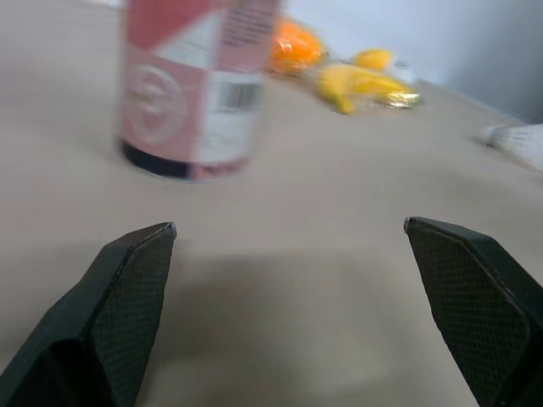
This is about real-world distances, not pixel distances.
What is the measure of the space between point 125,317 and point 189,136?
0.362 ft

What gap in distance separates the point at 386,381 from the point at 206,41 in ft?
0.47

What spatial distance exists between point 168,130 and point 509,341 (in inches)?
5.87

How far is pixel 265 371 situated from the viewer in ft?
0.34

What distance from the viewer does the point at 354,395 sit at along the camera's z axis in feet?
0.33

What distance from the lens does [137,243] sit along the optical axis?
0.255 ft

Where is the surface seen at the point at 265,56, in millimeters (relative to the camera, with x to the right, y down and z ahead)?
(-3, -69, 157)

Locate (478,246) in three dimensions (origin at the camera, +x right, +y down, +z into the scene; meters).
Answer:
(0.045, 0.009, 0.073)

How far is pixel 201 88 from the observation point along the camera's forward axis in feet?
0.49

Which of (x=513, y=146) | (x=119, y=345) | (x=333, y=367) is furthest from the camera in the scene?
(x=513, y=146)

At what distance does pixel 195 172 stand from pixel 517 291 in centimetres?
14.1

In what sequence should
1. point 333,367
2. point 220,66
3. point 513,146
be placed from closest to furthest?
point 333,367
point 220,66
point 513,146

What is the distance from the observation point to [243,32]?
0.14 meters

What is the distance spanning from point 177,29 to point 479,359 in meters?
0.15

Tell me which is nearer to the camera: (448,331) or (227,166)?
(448,331)

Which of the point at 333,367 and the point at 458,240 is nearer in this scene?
the point at 458,240

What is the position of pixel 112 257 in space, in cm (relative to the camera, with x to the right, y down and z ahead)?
(-3.5, 1.2, 7.2)

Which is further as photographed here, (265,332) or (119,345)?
(265,332)

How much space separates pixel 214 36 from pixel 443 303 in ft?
0.41

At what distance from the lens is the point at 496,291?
2.51 inches

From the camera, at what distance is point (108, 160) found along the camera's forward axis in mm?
171

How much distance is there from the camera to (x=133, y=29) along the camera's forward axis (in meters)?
0.14

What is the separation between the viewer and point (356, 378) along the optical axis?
4.18 inches
